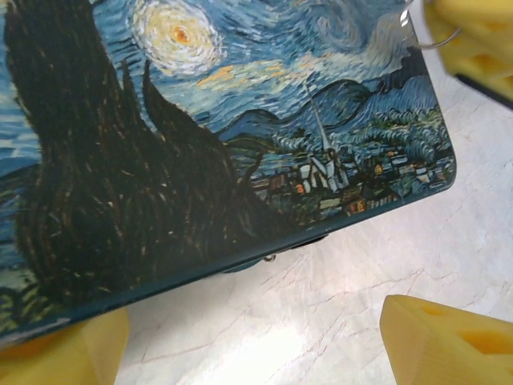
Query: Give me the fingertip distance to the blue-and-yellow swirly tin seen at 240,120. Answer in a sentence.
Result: The distance separating the blue-and-yellow swirly tin seen at 240,120 from the fingertips is 5.5 cm.
